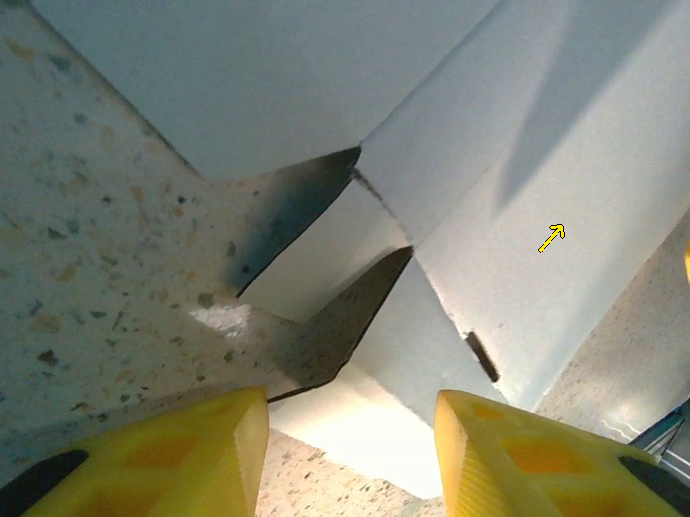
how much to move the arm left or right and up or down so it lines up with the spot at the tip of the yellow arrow Right 7.9cm / up 1.2cm.
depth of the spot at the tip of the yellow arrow About 15.7cm.
